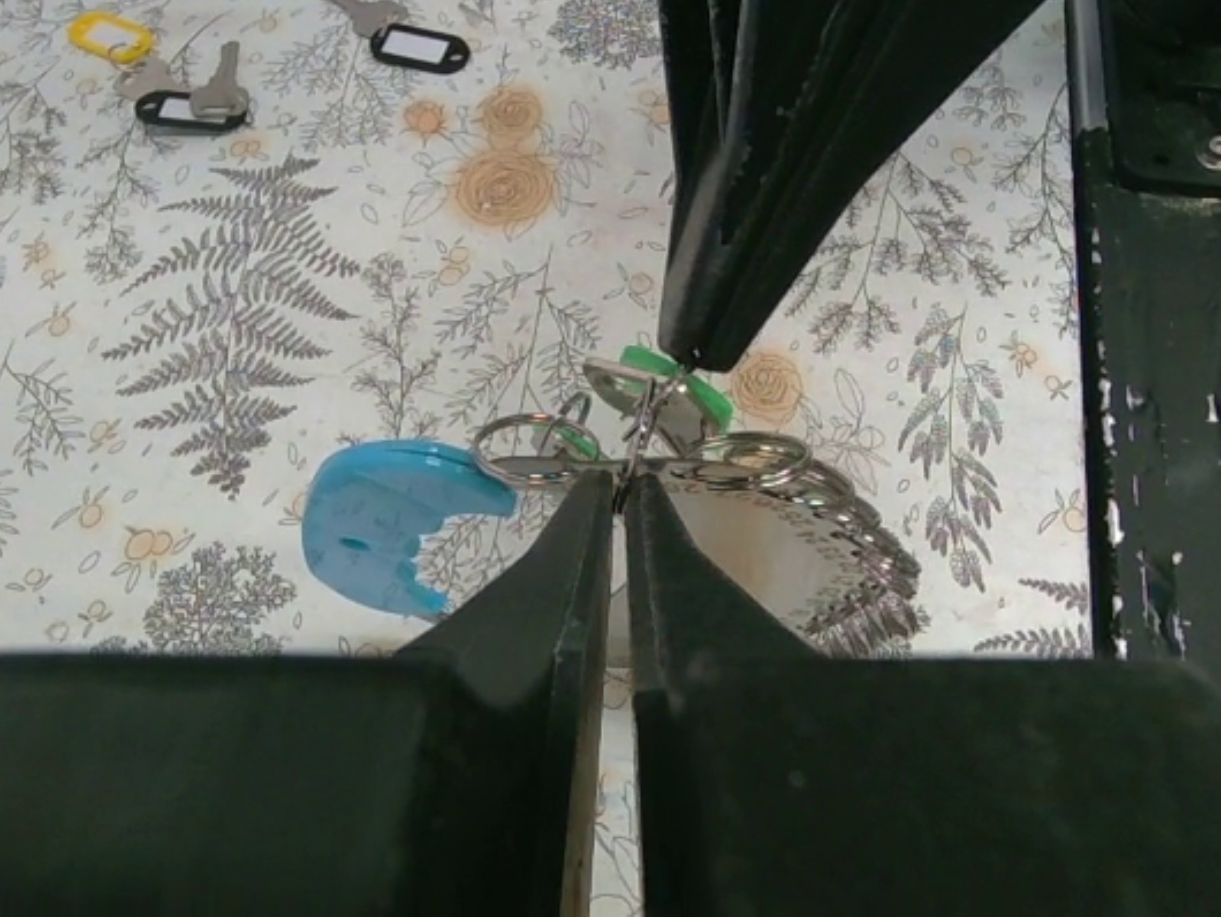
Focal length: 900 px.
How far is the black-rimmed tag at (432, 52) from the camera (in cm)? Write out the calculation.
True size: about 4.7 cm
Endpoints: (372, 38), (467, 60)
Apparent size = sqrt((467 - 372)^2 + (60 - 38)^2) = 98 px
Distance = focal length * true size / apparent size = 900 * 4.7 / 98 = 43.2 cm
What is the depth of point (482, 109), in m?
0.398
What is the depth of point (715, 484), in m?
0.148
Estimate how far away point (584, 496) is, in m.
0.130
